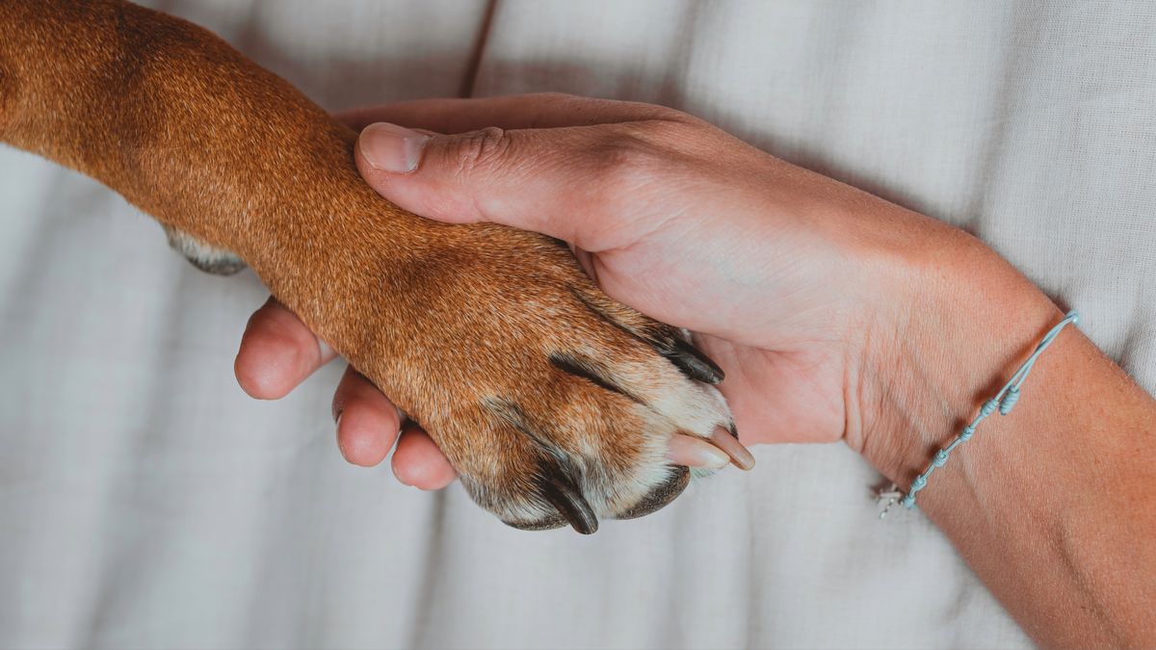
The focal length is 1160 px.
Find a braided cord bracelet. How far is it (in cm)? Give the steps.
Position in the image: (987, 409)
Opposite edges: (880, 518), (1077, 312)
Size in the image = √((1077 − 880)² + (518 − 312)²) = 285 px
True size ≈ 6.6 cm
Distance = focal length × true size ÷ size in the image = 1160 × 6.6 ÷ 285 = 26.9 cm
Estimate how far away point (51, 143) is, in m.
0.27
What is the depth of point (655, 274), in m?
0.26
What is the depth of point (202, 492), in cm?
33.9
